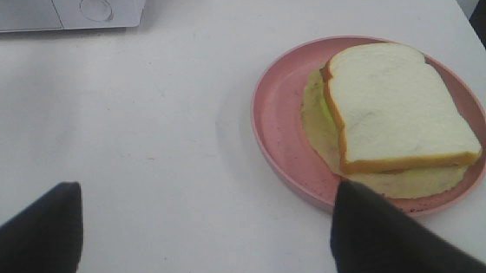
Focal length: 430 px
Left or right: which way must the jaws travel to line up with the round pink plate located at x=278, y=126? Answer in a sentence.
The answer is right.
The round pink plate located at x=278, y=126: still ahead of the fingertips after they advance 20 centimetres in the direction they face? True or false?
true
